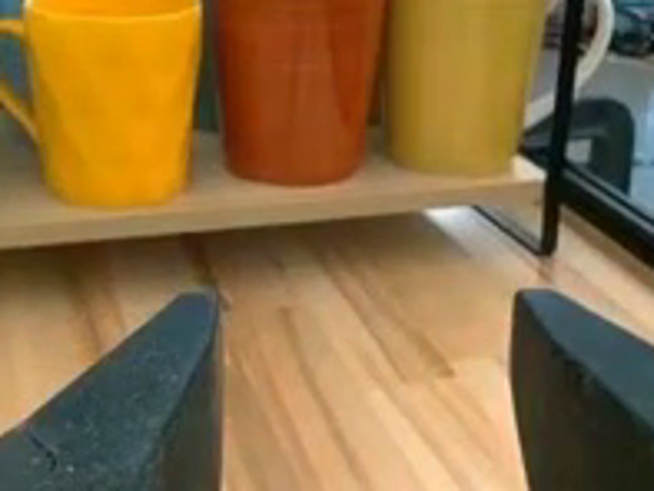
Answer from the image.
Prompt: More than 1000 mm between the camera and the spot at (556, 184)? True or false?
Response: False.

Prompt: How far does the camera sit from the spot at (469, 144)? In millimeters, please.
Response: 594

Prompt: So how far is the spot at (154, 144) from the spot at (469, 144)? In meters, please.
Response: 0.175

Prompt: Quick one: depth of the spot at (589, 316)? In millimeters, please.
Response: 102

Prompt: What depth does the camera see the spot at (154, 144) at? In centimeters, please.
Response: 52.8

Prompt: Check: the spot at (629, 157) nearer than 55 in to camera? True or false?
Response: True.

